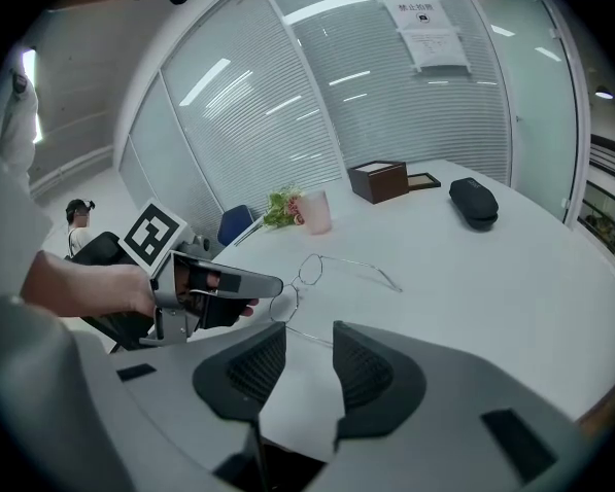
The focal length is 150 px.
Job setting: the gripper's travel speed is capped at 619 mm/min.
Depth reading at the spot at <405, 252>? (in m) Roughly is fine.

0.23 meters.

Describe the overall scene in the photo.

A white table in a bright room with glass partitions and blinds holds a pair of thin-framed glasses, a dark case, a brown box, a pinkish cup and some greenery. A hand on the left holds a gripper with a black-and-white square marker, reaching toward the glasses. Another gripper's dark jaws show at the bottom, and a person stands in the background at the far left.

Verify: the spot at <423, 274> has smaller depth from the camera than the spot at <308, 183>.

Yes.

What's the distance to the brown box @ <378, 179> from the camera position? (in m) Roughly is fine.

0.40 meters.

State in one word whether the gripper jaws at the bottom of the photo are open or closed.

Open

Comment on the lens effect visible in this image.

Strong wide-angle fisheye distortion with dark corners.

From this vantage point, how far off is the spot at <210, 123>? (in m) Roughly is fine.

0.86 meters.

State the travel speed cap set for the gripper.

The gripper's travel speed is capped at 619 mm/min.

